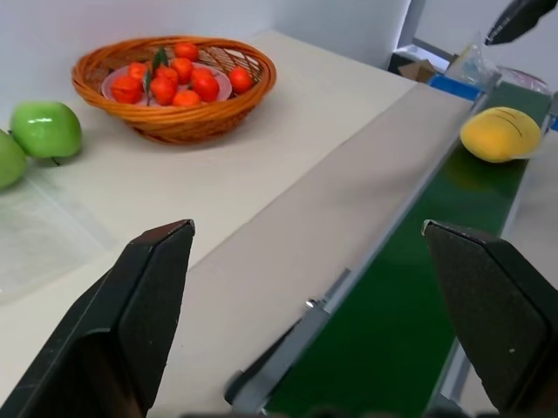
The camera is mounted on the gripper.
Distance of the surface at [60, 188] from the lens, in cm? 39.6 centimetres
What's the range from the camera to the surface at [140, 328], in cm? 6.6 centimetres
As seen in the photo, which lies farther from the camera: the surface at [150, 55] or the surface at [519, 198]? The surface at [150, 55]
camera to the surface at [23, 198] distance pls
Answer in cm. 37.9 centimetres
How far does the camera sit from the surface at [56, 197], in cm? 38.6 centimetres
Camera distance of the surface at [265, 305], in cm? 31.4 centimetres
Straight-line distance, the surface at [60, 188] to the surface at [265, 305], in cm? 27.7 centimetres
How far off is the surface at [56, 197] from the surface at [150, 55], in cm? 29.8 centimetres
